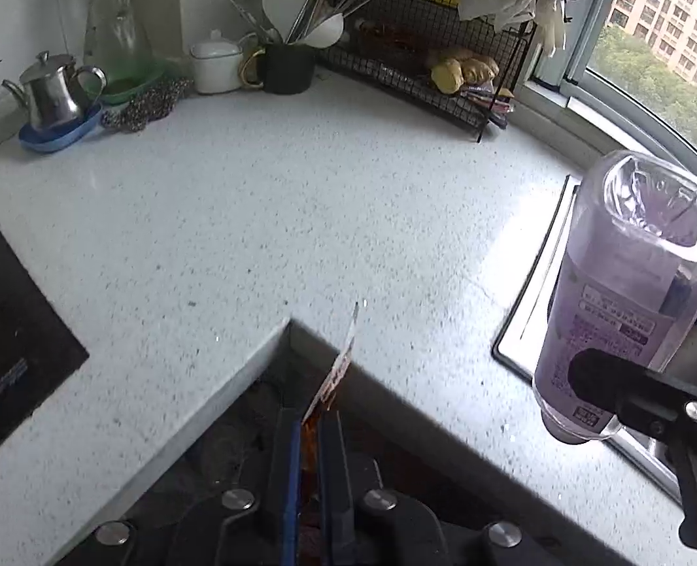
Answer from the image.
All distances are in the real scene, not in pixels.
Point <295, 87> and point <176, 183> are 10.2 inches apart.
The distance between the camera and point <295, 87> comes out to 21.4 inches.
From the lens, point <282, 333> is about 12.7 inches away.
